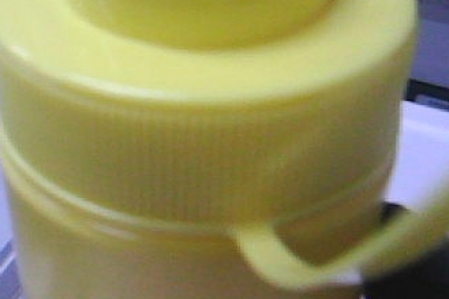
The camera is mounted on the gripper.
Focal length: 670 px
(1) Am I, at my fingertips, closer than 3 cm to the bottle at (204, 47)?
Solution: nope
